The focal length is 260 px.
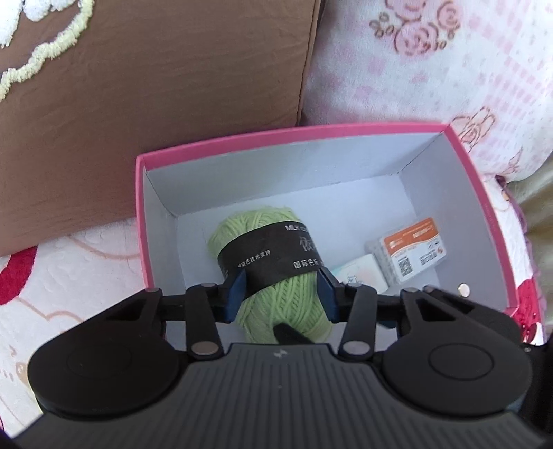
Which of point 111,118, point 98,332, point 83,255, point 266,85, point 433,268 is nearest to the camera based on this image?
point 98,332

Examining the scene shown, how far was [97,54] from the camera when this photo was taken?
0.087 meters

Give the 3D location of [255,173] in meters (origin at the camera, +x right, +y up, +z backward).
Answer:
(-0.019, 0.032, -0.209)

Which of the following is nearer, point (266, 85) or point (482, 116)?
point (266, 85)

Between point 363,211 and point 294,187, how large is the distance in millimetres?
85

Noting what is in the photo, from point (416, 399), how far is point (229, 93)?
16.5 cm

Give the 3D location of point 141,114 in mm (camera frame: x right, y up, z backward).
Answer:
(-80, 58, -127)

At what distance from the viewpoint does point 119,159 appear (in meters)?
0.147

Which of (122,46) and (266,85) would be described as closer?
(122,46)

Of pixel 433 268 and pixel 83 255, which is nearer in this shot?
pixel 83 255

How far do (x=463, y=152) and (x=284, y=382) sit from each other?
0.866 feet

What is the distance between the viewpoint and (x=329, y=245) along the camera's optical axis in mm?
259

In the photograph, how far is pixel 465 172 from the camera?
0.211 meters

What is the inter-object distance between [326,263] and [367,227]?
6.5 centimetres

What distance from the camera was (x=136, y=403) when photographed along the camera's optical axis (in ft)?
0.123

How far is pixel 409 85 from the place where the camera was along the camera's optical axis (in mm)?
181

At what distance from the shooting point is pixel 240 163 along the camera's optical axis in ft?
0.610

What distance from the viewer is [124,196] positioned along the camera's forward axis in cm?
18.5

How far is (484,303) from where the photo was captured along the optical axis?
0.653ft

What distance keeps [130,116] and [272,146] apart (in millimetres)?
98

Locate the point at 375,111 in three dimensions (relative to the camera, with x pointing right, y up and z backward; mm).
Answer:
(86, 91, -207)

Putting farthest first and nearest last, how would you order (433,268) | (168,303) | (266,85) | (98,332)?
(433,268) → (266,85) → (168,303) → (98,332)

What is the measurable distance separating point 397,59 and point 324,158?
10.7 cm
